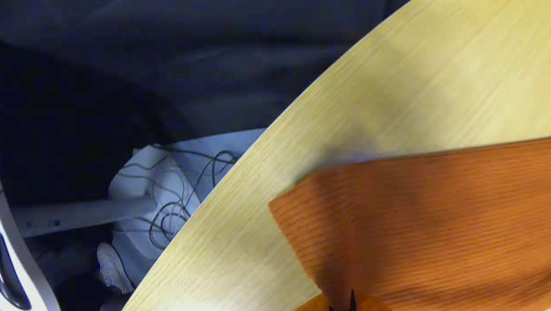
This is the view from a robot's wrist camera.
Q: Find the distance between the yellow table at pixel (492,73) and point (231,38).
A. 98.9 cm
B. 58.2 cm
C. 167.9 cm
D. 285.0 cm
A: B
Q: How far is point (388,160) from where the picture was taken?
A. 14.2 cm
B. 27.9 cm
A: A
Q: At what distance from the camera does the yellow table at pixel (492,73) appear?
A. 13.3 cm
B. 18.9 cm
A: A
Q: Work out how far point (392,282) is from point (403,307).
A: 2.0 cm.
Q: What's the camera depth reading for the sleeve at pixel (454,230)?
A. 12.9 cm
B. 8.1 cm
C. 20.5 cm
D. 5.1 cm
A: A
